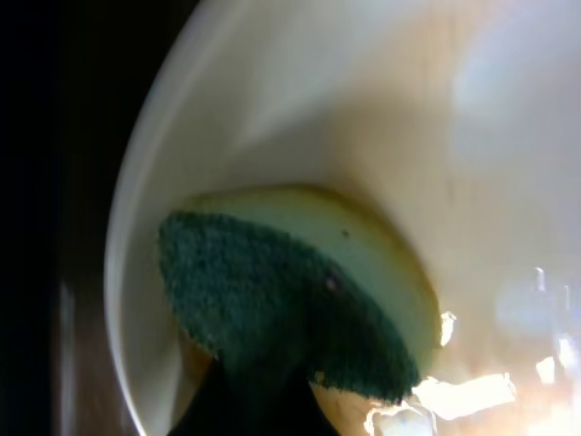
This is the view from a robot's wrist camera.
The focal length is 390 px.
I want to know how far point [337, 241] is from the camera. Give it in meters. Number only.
0.081

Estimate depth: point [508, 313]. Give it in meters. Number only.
0.093

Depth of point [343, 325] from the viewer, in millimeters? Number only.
84

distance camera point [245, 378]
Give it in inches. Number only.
3.0

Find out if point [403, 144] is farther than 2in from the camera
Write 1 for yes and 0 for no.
1

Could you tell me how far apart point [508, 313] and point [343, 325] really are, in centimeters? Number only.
3.9

